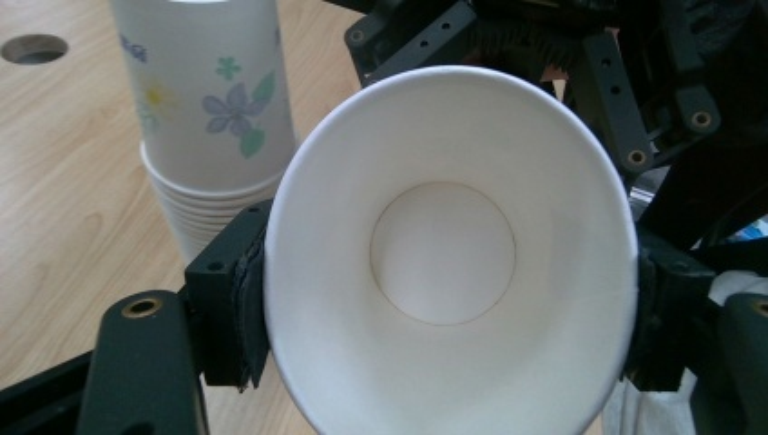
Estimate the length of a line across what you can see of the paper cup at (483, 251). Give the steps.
Real size ≈ 7.0 cm
Edge pixels: (267, 251), (636, 251)
Size in the image = 636 - 267 = 369 px
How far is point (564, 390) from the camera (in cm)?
7.7
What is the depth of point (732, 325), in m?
0.061
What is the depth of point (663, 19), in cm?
12.6
